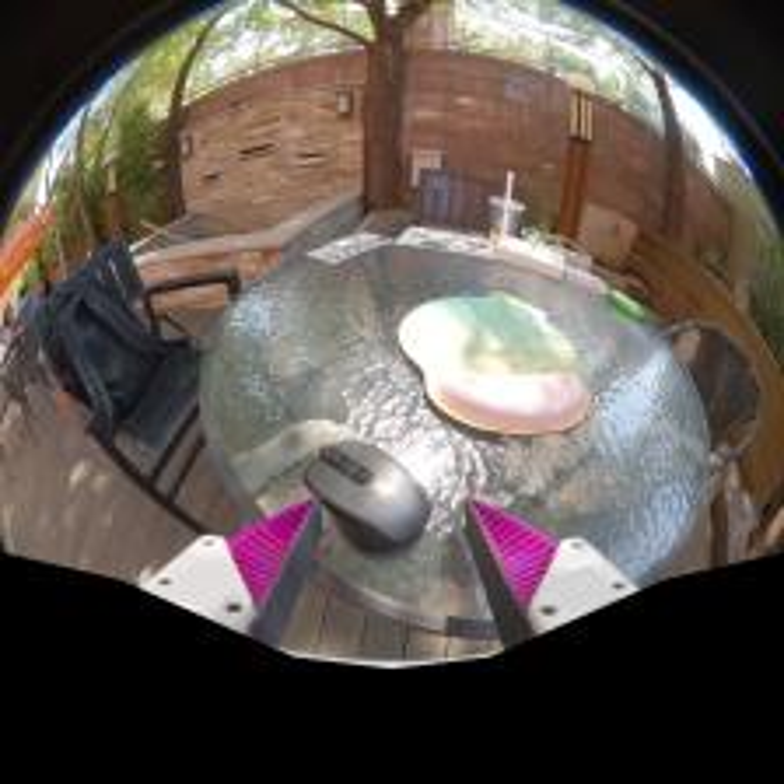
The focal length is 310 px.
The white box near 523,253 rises 3.3 centimeters from the table.
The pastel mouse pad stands 2.6 centimeters high.
